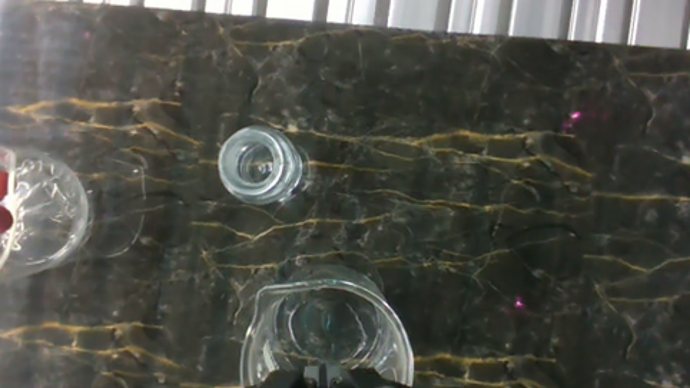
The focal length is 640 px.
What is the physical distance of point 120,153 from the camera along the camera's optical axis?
0.424 meters

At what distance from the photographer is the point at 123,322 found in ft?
1.398

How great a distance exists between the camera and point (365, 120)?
0.431 m

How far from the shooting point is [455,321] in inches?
17.12

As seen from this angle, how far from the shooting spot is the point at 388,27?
16.99 inches

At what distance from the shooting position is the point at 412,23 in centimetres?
43.3

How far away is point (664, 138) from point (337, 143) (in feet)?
0.720

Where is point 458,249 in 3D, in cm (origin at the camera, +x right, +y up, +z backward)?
(7.6, -3.7, -43.4)

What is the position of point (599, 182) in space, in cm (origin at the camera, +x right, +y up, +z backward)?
(17.0, 0.8, -43.7)

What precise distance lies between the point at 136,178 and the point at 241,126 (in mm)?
77

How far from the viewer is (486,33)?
435mm

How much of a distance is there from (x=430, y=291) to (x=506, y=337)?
0.060 m

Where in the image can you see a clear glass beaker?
(329, 328)

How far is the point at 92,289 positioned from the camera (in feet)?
1.393

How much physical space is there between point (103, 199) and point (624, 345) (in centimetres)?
36.1

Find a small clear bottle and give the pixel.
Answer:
[259, 163]
